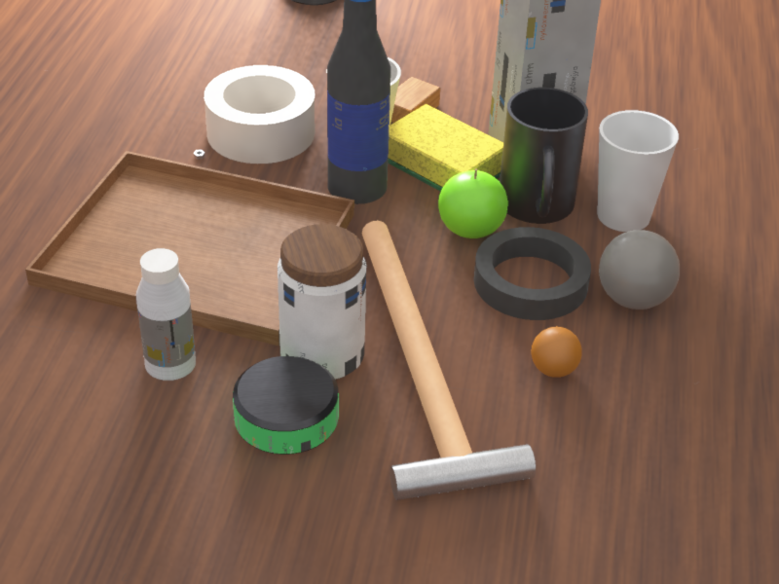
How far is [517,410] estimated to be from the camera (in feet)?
3.583

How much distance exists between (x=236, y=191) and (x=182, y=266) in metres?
0.125

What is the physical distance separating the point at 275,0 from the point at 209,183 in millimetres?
392

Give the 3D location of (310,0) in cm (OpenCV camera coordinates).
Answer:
(-9.7, -35.6, 160.2)

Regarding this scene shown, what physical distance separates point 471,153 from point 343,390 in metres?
0.329

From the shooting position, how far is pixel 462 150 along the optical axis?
1318mm

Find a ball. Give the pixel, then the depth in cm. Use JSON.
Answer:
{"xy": [556, 351], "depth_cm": 109.5}

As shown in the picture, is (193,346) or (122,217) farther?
(122,217)

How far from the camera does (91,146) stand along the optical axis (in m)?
1.367

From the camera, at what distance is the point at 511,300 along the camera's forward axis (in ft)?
3.838

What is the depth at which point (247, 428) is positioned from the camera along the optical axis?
3.406 ft

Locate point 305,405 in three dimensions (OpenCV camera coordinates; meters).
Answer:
(-0.067, 0.090, 1.041)

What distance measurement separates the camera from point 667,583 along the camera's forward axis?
0.961 metres

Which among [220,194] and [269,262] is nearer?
[269,262]

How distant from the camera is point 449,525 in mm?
997

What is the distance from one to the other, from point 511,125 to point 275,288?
27.2cm

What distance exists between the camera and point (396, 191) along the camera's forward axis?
4.337 feet

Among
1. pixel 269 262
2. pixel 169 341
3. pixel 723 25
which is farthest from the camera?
pixel 723 25

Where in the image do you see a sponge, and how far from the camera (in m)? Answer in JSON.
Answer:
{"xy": [441, 147], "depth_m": 1.321}
